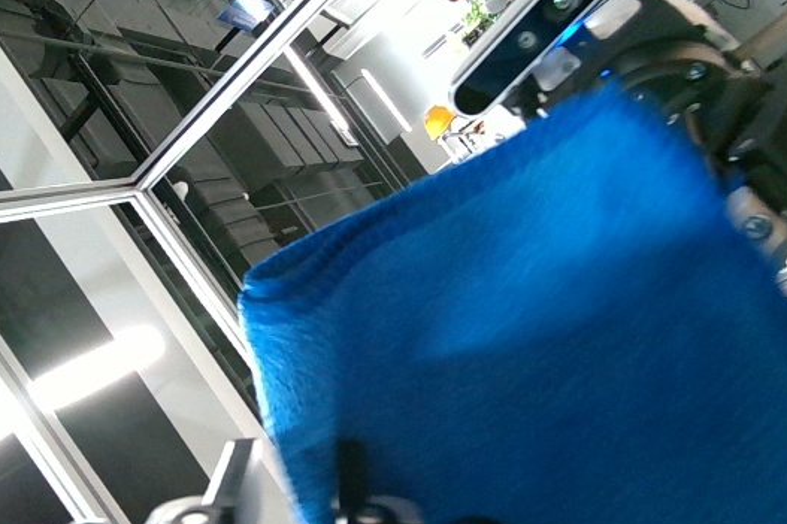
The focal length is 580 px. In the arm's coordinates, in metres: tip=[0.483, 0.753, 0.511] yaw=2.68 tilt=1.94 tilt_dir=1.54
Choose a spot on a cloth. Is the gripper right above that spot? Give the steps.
Cloth: at (553, 344)
Where the gripper would land: (481, 366)
Gap right in the picture ≈ 0.005 m
Gap up in the picture ≈ 0.000 m
Picture right, in the arm's axes = (cos(yaw), sin(yaw)) = (cos(2.68), sin(2.68)) = (-0.895, 0.445)
Picture up, in the arm's axes = (-sin(yaw), cos(yaw)) = (-0.445, -0.895)
Move = gap right × picture right + gap up × picture up = 0.005 × (-0.895, 0.445) + 0.000 × (-0.445, -0.895) = (-0.004, 0.002) m
New position = tip + move = (0.483, 0.753) + (-0.004, 0.002) = (0.479, 0.755) m
Distance to move = √((-0.004)² + 0.002²) = 0.004 m
Lined up (within 0.02 m)? 0.004 < 0.02, so yes
